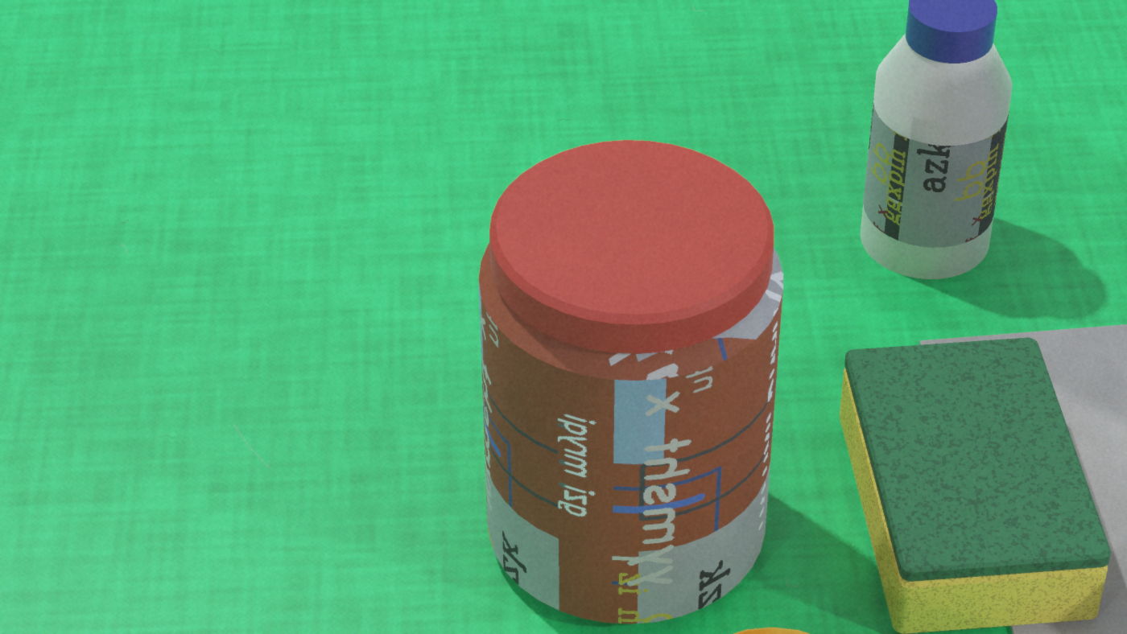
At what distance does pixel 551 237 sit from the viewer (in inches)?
27.88

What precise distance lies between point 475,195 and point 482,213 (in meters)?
0.01

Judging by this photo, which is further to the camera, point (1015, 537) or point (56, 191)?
point (56, 191)

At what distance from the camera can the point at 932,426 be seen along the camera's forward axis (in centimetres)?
78.8

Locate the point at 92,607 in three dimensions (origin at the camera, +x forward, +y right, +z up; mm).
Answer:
(776, -148, -91)

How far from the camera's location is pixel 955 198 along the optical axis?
86.6 cm

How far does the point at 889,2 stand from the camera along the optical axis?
1019 millimetres

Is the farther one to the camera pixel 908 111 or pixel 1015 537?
pixel 908 111

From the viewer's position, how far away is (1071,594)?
0.76 m

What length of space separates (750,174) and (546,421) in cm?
24.8

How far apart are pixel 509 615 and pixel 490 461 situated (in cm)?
5.1

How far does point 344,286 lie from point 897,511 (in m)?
0.23

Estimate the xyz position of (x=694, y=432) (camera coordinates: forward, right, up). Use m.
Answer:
(0.712, 0.038, -0.033)

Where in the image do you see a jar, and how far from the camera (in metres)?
(629, 379), 0.693 metres

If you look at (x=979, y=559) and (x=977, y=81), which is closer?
(x=979, y=559)

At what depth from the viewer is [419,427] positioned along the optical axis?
835 mm

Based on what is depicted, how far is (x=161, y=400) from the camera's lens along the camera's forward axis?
2.773 feet

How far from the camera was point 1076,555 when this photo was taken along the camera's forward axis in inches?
29.41
